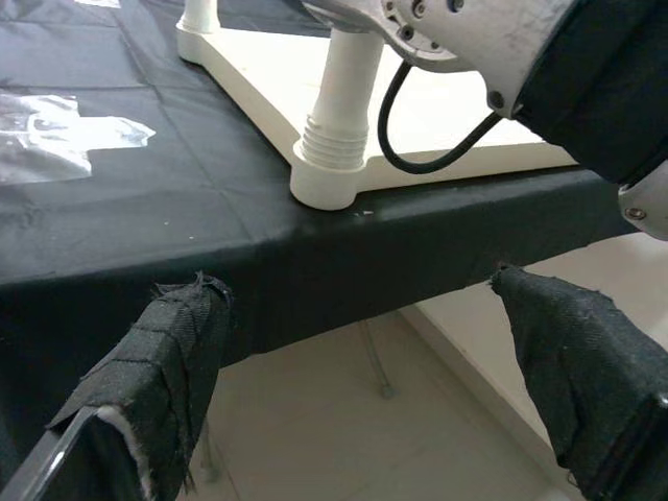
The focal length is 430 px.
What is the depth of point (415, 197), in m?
0.345
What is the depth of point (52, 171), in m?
0.261
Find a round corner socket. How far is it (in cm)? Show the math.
Pixel: (324, 188)
Opposite edges: (291, 168), (357, 192)
Apparent size = sqrt((357 - 291)^2 + (192 - 168)^2) = 70 px
Actual size ≈ 5.0 cm
Distance = focal length * actual size / apparent size = 430 * 5.0 / 70 = 30.7 cm
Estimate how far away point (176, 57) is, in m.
0.469
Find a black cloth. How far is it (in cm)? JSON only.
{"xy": [595, 373], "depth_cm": 6.9}
